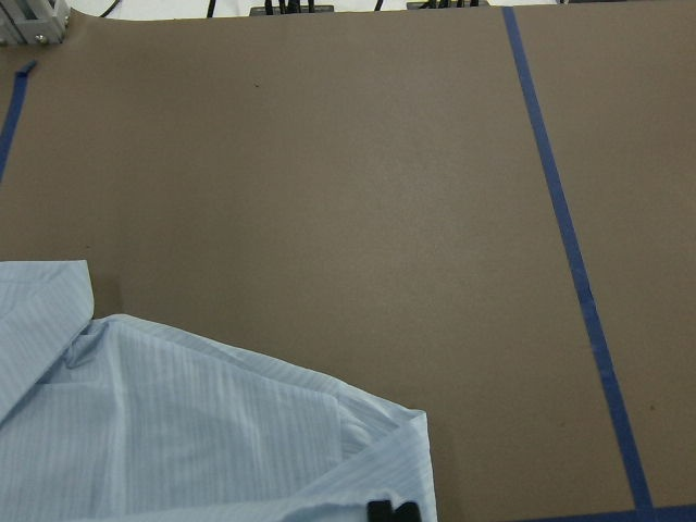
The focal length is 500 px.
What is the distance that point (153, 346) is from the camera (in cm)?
30.5

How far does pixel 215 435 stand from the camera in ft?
0.922

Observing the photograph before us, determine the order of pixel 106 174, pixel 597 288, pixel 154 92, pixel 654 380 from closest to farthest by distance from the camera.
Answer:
pixel 654 380, pixel 597 288, pixel 106 174, pixel 154 92

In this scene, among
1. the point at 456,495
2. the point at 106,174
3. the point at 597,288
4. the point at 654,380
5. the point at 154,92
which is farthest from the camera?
the point at 154,92

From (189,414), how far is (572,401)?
222 millimetres

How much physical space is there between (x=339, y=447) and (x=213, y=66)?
1.008 feet

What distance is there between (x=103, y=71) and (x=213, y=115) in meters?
0.103

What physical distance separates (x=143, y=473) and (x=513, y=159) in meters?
0.316

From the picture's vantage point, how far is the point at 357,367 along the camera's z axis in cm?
30.2

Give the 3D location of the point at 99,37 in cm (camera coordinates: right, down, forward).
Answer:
(-20.8, -18.5, 41.8)

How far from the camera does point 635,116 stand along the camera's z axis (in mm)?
388

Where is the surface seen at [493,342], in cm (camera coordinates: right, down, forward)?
(8.8, 5.1, 30.9)

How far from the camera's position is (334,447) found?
0.915ft

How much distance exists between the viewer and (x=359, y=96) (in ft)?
1.293

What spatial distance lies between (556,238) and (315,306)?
0.169 m

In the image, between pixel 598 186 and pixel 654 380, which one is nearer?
pixel 654 380

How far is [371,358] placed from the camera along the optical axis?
304mm

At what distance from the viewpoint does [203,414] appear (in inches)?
11.27

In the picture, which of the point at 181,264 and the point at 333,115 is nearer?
the point at 181,264

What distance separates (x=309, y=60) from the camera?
410 millimetres

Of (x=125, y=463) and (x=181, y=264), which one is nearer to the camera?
(x=125, y=463)

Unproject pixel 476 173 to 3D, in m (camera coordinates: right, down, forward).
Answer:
(0.092, -0.062, 0.363)

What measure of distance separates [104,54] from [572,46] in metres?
0.387
